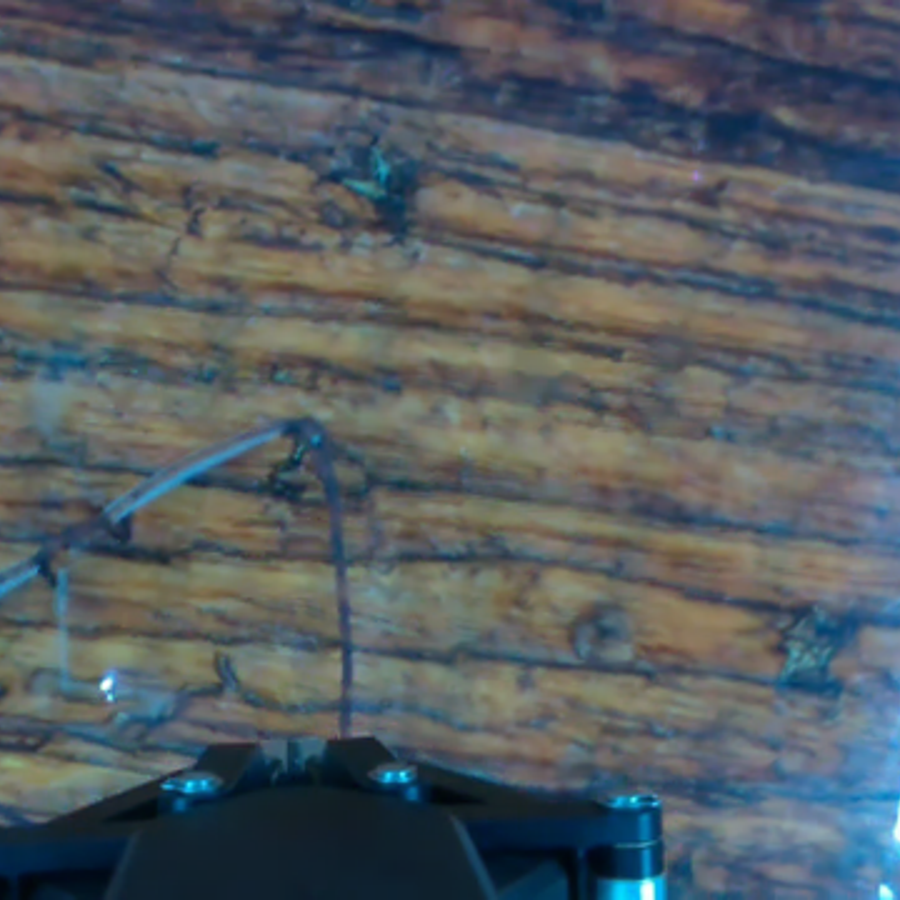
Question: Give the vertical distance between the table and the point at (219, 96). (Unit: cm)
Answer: Its height is 0.0 cm.

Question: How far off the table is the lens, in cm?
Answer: It's 28.9 cm up.

